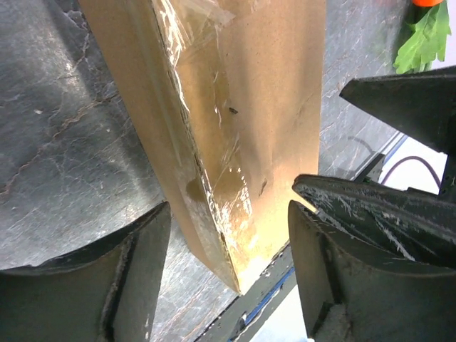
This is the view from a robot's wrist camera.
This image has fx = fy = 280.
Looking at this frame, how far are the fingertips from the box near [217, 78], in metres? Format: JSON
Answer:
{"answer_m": 0.072}
